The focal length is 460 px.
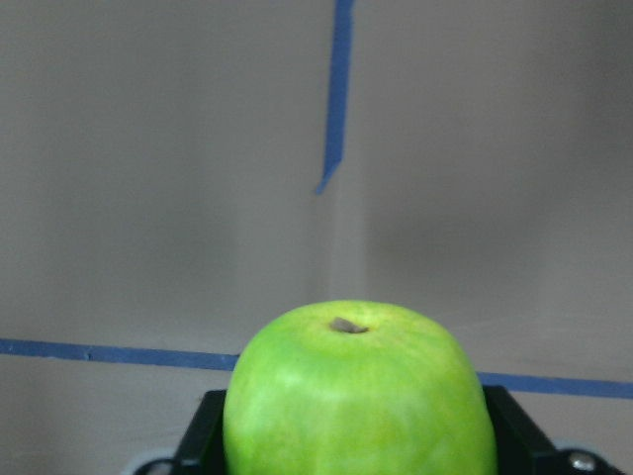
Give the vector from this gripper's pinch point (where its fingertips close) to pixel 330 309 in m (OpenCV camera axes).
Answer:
(-0.007, -0.033, 0.001)

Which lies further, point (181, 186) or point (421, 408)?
point (181, 186)

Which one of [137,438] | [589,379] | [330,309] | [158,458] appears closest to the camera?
[158,458]

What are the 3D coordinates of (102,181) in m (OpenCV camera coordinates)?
(-0.118, -0.031, 0.252)

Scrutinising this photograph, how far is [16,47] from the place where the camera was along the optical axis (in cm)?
24.2

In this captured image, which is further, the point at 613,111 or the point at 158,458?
the point at 613,111

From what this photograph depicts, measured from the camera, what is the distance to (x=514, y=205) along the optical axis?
0.236 metres

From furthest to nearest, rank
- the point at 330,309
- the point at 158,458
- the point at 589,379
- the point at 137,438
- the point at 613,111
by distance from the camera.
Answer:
the point at 137,438 → the point at 589,379 → the point at 613,111 → the point at 330,309 → the point at 158,458

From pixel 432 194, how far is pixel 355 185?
0.040 metres

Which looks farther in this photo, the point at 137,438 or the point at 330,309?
the point at 137,438

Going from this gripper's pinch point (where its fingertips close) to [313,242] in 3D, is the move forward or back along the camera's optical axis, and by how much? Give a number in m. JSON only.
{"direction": "forward", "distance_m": 0.088}

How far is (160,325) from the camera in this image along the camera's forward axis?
264mm

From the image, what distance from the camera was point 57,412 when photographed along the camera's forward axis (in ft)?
0.921

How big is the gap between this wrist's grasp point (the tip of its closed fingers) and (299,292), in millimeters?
100

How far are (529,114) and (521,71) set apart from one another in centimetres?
2.1

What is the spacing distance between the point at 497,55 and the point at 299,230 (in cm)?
13.1

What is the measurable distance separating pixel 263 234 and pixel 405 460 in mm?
160

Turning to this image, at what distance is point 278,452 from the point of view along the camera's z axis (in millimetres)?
112

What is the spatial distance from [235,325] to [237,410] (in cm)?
13.9

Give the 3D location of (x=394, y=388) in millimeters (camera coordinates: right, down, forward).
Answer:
(19, 39, 118)

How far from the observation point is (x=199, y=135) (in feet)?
0.796

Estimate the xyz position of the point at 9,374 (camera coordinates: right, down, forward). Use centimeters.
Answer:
(-18.8, 8.4, 27.9)

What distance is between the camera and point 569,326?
0.245m

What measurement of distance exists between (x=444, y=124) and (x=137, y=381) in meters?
0.226

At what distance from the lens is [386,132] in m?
0.235

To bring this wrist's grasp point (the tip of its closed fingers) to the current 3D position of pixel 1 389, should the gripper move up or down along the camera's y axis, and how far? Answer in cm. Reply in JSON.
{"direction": "down", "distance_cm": 3.6}

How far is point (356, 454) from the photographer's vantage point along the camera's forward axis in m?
0.109
